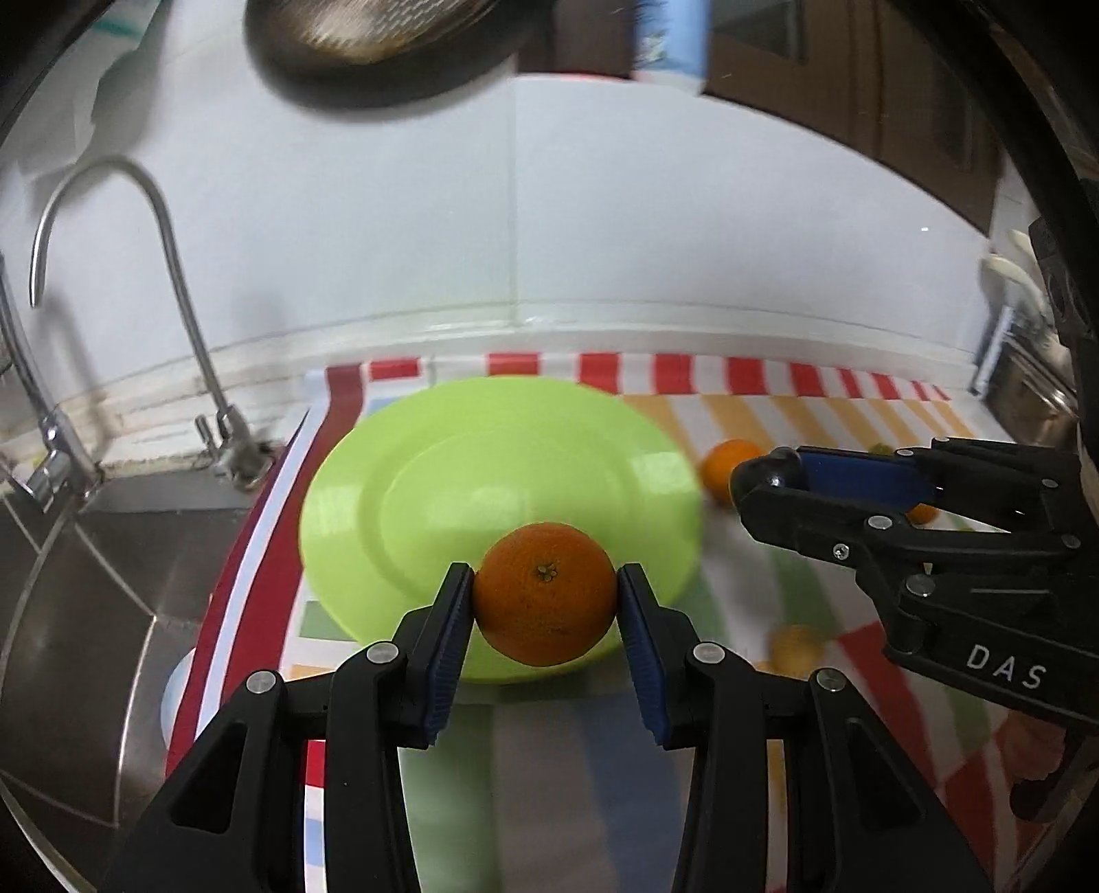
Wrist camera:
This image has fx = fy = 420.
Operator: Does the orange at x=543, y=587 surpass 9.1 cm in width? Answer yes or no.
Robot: no
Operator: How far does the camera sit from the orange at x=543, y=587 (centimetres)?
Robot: about 10 cm
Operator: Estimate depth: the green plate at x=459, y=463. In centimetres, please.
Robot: about 25 cm
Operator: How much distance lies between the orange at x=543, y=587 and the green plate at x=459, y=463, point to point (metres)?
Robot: about 0.17 m
